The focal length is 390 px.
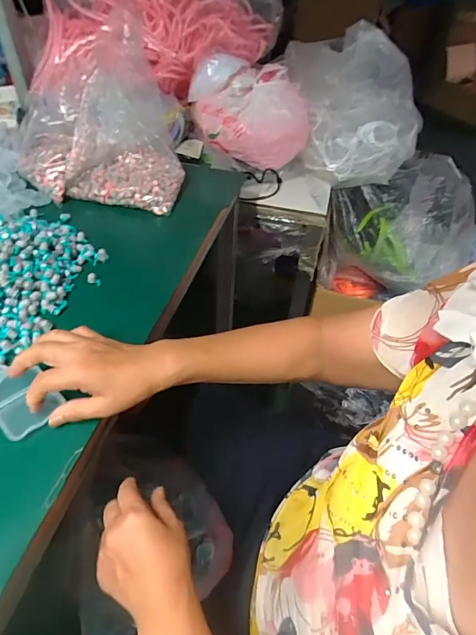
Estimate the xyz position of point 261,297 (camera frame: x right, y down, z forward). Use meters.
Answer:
(0.085, -0.072, 1.386)

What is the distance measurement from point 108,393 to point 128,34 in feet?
1.85

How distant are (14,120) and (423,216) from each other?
2.985 feet

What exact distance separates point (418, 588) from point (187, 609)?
0.596 feet

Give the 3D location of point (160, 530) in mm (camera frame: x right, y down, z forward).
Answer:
(-69, 191, 347)

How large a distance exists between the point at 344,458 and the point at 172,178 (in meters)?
0.56

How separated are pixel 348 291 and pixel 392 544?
0.83 meters

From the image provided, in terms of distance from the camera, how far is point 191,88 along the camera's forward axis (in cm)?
85.4

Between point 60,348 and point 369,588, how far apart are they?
31.5cm

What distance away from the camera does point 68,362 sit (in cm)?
35.7

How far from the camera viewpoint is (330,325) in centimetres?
40.9

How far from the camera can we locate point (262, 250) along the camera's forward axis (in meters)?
0.97

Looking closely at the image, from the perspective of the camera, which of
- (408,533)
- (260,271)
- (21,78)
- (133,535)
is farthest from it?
(260,271)

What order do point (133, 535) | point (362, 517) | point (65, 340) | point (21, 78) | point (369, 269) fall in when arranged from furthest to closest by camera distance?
1. point (369, 269)
2. point (21, 78)
3. point (65, 340)
4. point (133, 535)
5. point (362, 517)

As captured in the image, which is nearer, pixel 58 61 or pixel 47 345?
pixel 47 345

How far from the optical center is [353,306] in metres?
0.99

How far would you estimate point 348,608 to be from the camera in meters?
0.26

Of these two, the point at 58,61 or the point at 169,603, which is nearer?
the point at 169,603

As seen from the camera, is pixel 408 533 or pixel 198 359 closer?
pixel 408 533

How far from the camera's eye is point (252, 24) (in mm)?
916

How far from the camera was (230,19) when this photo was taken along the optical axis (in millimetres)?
865

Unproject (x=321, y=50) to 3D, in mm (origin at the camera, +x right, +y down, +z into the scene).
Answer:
(196, -624, 906)

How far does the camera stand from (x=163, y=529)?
350mm
